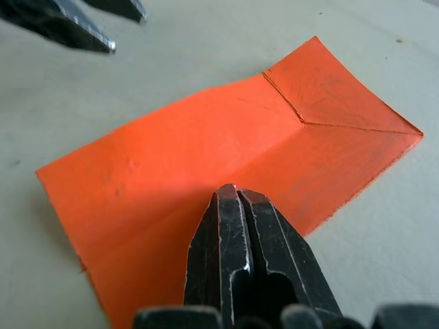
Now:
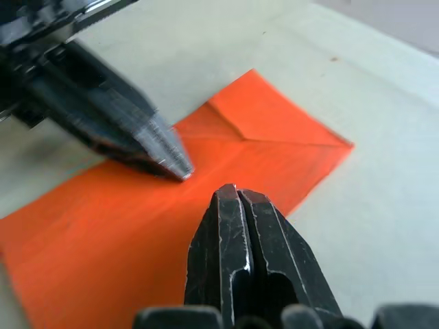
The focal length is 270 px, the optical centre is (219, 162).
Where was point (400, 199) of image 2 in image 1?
out of view
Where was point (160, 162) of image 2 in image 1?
moved
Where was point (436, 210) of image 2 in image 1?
out of view
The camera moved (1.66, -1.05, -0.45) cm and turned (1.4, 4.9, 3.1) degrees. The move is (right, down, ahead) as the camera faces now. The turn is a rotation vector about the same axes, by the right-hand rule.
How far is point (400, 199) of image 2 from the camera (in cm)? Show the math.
Same point in image 1: out of view, so can't triangulate
Depth by eye ≈ 11.4 cm
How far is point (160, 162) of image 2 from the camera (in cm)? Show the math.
Same point in image 1: it moved, so can't triangulate
Depth by eye ≈ 11.0 cm
